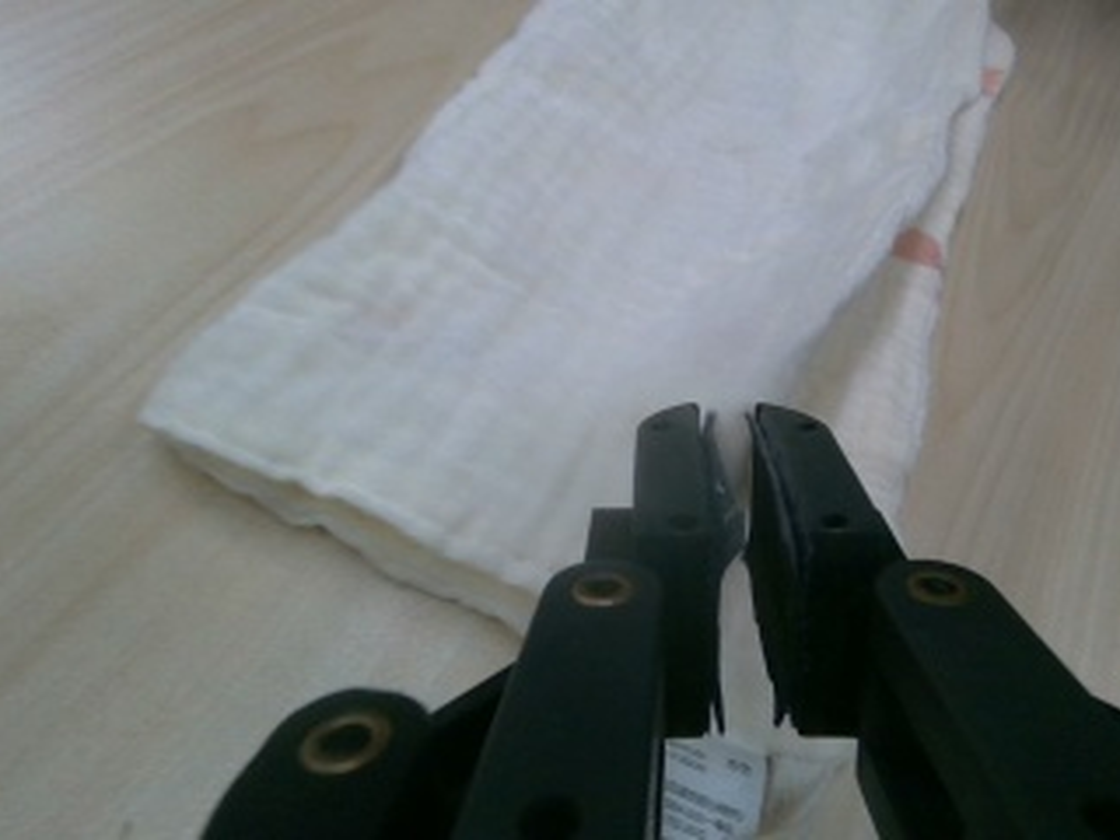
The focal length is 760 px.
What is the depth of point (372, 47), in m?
0.208
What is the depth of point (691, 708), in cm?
7.4
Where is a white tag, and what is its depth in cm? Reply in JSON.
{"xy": [712, 771], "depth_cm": 10.7}
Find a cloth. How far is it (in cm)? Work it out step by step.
Pixel: (624, 253)
Endpoints: (225, 315), (936, 315)
Size in pixels = 936 - 225 = 711 px
Real size ≈ 16.8 cm
Distance from the camera = focal length × real size / size in pixels = 760 × 16.8 / 711 = 18.0 cm
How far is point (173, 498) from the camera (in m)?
0.135
